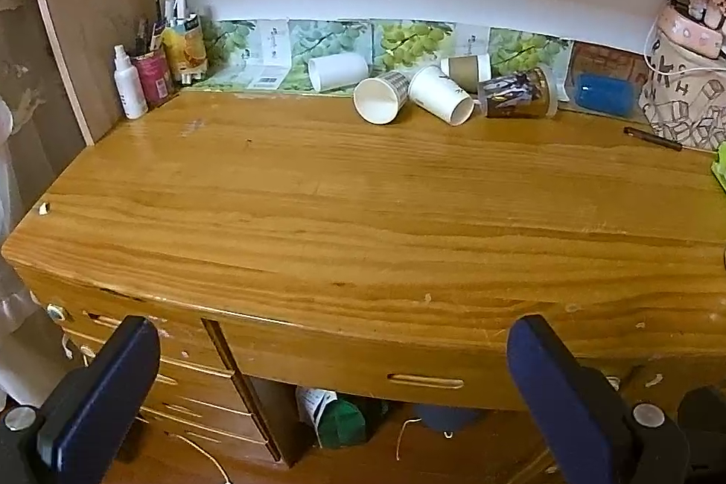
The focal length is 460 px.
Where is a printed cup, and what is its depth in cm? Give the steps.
Location: (378, 98)
Endpoints: (356, 107), (408, 91)
Apparent size = sqrt((408 - 356)^2 + (107 - 91)^2) = 54 px
Physical size: about 8.3 cm
Distance = focal length * physical size / apparent size = 460 * 8.3 / 54 = 70.7 cm
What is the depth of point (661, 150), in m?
0.605
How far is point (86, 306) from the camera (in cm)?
53.1
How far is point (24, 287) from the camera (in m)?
0.669
